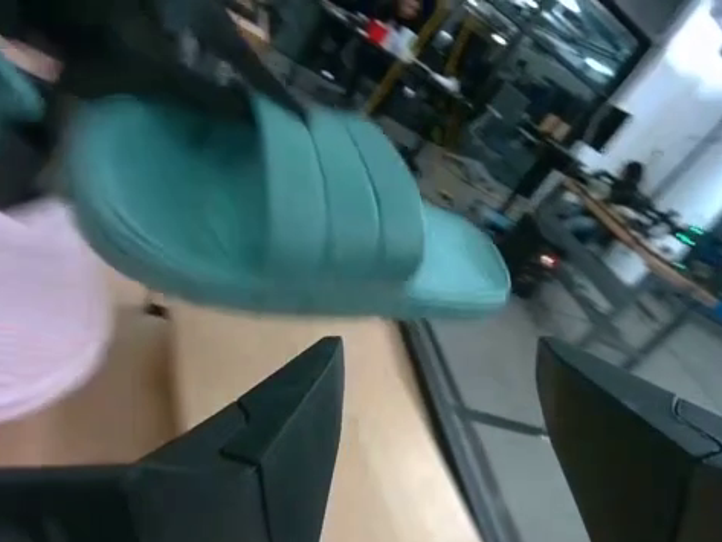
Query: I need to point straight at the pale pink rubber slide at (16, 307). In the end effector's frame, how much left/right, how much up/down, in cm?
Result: left: 21.4 centimeters, down: 5.2 centimeters
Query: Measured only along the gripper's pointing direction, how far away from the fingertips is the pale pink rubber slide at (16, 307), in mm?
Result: about 137 millimeters
